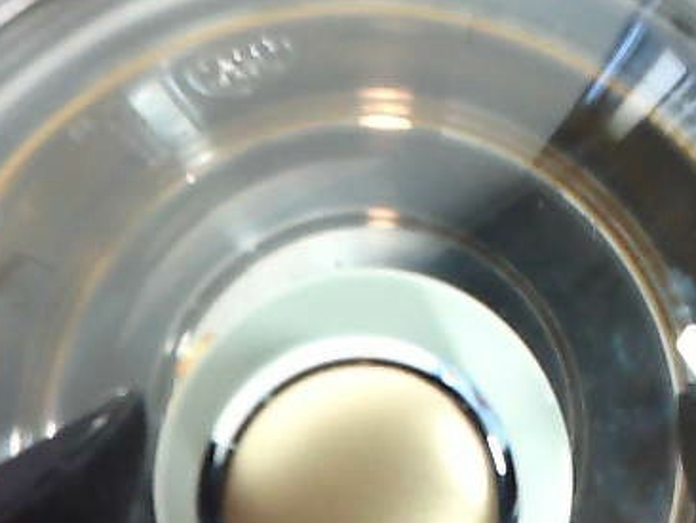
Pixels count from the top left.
what's the real distance pixel (453, 478) to the knob located at (356, 499)
Answer:
Around 0.014 meters.
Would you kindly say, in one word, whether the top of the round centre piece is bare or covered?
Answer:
Bare
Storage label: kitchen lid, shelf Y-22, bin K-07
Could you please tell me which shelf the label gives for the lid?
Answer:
Shelf Y-22
how far away is the knob located at (356, 499) from the camera in this shot
Answer:
Around 0.127 meters.
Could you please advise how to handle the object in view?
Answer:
Grip it gently by the round centre piece and avoid knocking the rest, as it may be breakable.
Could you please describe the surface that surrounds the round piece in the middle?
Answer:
Clear and glass-like, with a pale green ring
